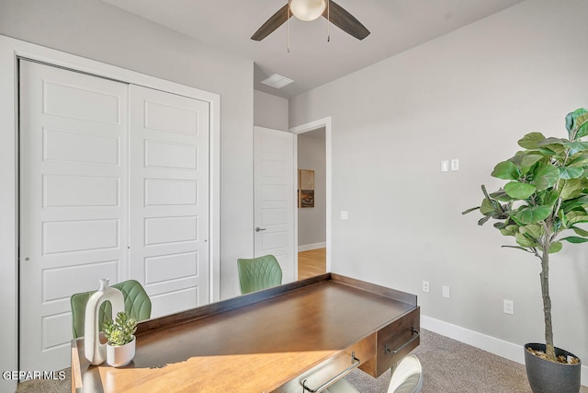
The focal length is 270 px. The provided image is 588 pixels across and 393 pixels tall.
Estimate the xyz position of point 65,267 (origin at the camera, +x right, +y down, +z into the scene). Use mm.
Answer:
(-1788, 554, 2148)

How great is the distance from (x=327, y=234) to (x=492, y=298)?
76.8 inches

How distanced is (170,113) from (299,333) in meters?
2.38

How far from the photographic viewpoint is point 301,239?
22.0 feet

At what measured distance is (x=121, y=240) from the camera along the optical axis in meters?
2.41

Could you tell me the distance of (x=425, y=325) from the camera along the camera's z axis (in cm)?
281

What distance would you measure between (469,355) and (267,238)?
8.14ft

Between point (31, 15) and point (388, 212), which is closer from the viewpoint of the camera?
point (31, 15)

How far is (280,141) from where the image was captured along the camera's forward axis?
3.99m

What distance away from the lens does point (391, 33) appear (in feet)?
8.76

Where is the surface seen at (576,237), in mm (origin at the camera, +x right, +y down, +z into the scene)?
(1722, 252, 1673)

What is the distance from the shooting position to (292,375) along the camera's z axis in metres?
0.90

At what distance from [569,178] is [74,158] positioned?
325 cm

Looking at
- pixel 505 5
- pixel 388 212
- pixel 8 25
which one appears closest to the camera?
pixel 8 25

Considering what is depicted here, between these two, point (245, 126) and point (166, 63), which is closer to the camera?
point (166, 63)

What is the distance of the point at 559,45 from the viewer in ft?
6.82

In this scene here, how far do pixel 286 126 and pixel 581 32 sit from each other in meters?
3.31

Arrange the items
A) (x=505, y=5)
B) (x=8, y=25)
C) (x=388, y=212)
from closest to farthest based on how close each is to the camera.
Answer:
(x=8, y=25), (x=505, y=5), (x=388, y=212)

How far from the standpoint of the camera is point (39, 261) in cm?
205

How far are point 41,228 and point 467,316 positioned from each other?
11.9ft

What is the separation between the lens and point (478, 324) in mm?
2461

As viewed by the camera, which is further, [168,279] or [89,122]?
[168,279]

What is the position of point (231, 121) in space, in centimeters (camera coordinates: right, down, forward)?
(-70, -85, 310)
